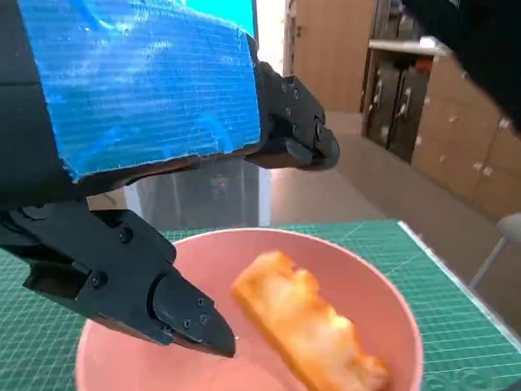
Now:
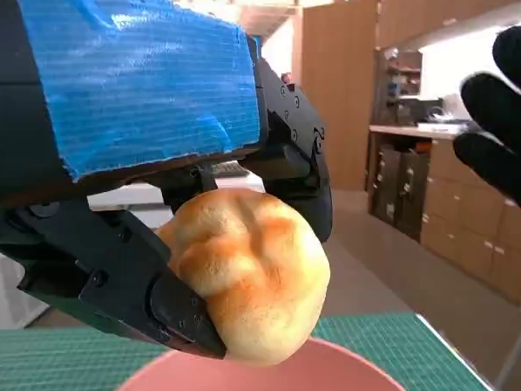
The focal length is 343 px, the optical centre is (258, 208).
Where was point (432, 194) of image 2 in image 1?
[428, 115]
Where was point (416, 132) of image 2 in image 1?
[417, 49]
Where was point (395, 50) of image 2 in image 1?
out of view
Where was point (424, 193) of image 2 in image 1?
[420, 114]
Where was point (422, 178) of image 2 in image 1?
[419, 99]
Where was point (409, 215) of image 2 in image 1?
[403, 137]
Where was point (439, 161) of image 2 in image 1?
[438, 81]
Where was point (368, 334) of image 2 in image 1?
[353, 237]
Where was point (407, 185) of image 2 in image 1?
[403, 106]
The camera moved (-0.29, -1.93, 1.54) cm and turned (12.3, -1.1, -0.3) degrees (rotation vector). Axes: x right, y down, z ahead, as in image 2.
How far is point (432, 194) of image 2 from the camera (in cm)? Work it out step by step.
Match in image 1: (428, 115)
Lens distortion: small
Without the rotation = (428, 115) rotated by (-12.3, 1.1, 0.3) degrees = (431, 191)
Parallax in y = 191 - 194 = -3 px, too small to triangulate
Depth: about 236.6 cm
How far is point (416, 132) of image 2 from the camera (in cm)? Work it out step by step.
Match in image 1: (417, 49)
Lens distortion: small
Without the rotation = (417, 49) rotated by (-12.3, 1.1, 0.3) degrees = (414, 131)
Parallax in x = 414 - 416 = -2 px, too small to triangulate
Depth: about 257.1 cm
